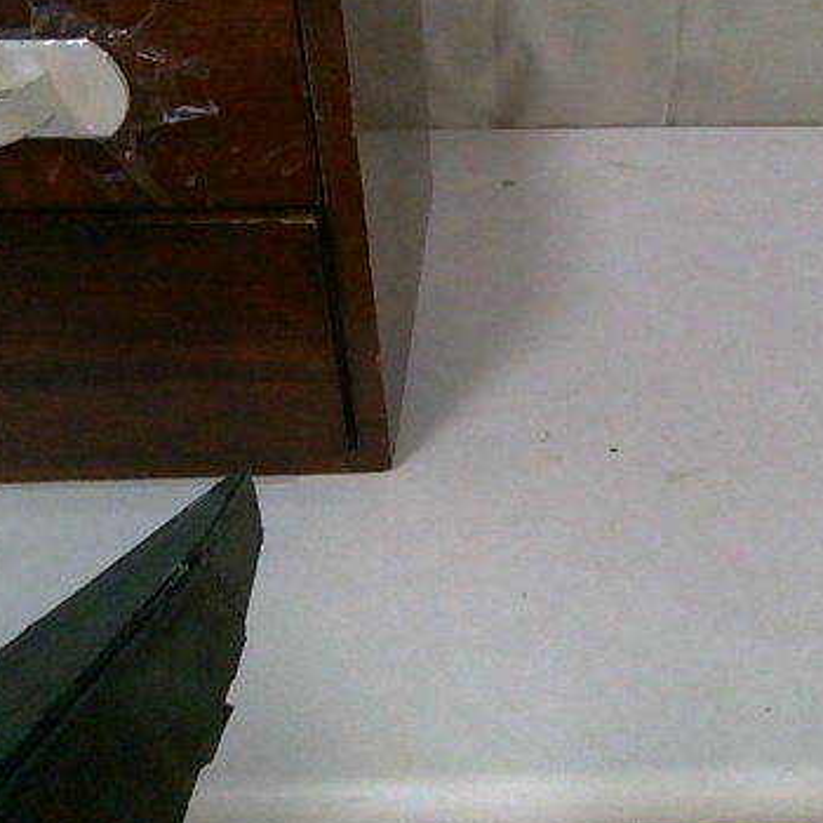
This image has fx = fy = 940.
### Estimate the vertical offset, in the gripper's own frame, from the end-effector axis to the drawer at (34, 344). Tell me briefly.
You'd move 10.9 centimeters down.

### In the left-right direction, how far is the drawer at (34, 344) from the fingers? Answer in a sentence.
Taken left-right from the claw, the drawer at (34, 344) is located 18.6 centimeters to the left.

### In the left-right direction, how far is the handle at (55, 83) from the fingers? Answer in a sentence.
Taken left-right from the claw, the handle at (55, 83) is located 15.3 centimeters to the left.

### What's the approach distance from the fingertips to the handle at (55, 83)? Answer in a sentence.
In the pointing direction, the distance still to close between the jaws and the handle at (55, 83) is 19.0 centimeters.

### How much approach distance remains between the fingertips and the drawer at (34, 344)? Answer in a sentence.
The fingertips would draw level with the drawer at (34, 344) after a forward move of 19.1 centimeters.

